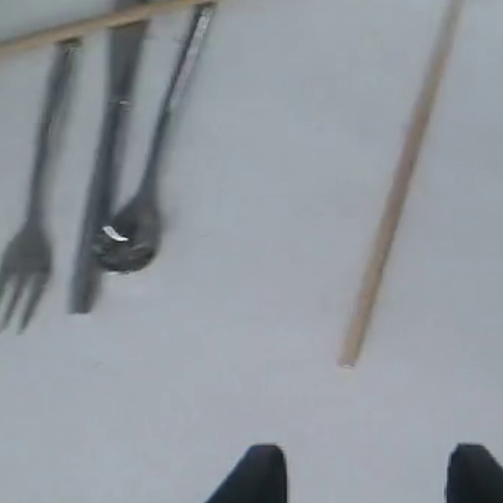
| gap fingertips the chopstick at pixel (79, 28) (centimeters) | 34.2 |
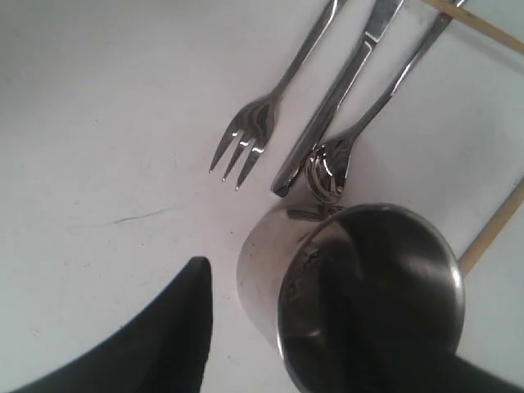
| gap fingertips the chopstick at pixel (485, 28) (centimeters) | 25.0 |
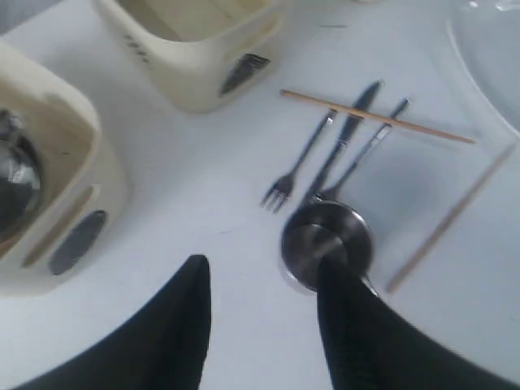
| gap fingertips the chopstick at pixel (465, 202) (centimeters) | 39.9 |
